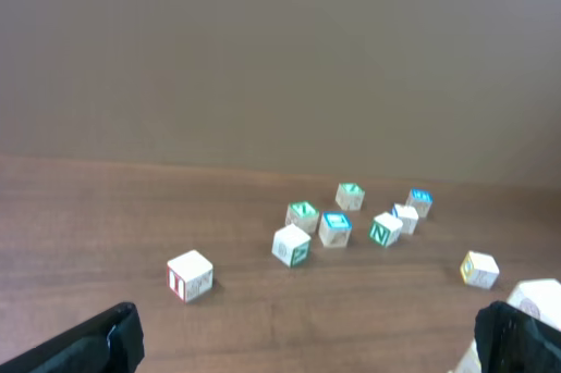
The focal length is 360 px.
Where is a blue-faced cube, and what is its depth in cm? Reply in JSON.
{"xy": [334, 224], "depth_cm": 44.0}
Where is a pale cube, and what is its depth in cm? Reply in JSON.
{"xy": [190, 268], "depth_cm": 32.4}
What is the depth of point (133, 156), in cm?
52.5
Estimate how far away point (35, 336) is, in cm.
26.9
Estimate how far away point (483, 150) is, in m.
0.688
